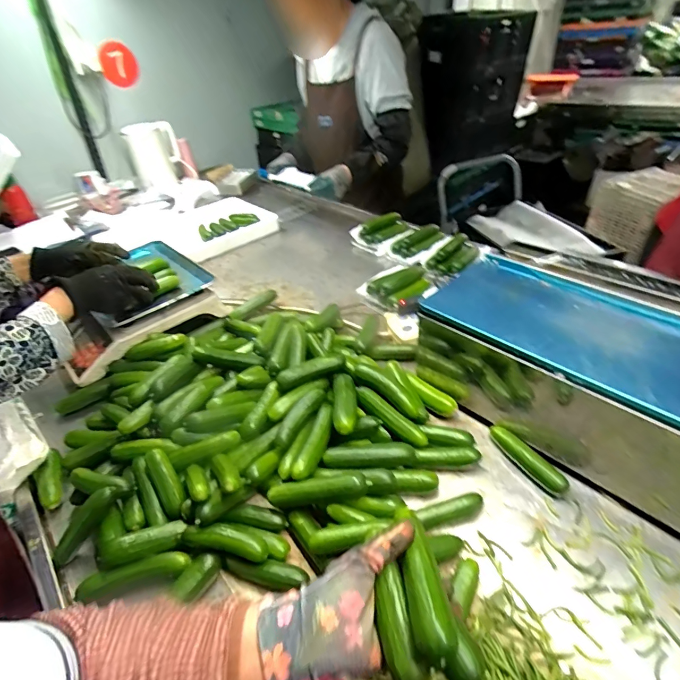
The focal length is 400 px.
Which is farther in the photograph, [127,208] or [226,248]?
[127,208]

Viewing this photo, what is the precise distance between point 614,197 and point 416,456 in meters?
1.99

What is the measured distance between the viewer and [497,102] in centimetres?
203.2

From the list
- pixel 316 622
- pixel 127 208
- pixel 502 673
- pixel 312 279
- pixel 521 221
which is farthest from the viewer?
pixel 521 221

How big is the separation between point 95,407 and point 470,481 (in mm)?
645

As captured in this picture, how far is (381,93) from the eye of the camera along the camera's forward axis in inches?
43.58

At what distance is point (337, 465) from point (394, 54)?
1.10 metres

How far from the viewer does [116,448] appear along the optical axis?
0.58 meters

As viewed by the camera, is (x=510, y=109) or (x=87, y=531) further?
(x=510, y=109)

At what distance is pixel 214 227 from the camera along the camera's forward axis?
1.28 metres

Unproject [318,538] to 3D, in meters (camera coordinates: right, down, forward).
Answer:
(-0.025, 0.226, 0.457)

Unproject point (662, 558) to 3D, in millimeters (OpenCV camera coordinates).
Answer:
(366, 249, 457)

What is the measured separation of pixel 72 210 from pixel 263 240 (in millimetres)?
778

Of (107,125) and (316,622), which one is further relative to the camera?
(107,125)

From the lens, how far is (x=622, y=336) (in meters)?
0.52

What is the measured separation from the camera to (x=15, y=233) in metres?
1.31

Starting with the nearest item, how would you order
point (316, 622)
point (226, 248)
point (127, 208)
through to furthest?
point (316, 622) → point (226, 248) → point (127, 208)

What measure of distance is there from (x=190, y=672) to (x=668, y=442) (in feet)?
2.17

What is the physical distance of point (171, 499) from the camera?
52.6 centimetres

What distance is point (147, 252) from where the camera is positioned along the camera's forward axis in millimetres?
986

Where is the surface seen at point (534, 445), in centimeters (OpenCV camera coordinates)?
(27.4, 15.0, 56.7)

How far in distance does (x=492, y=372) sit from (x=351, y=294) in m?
0.42

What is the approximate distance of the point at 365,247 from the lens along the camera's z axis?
1131 mm
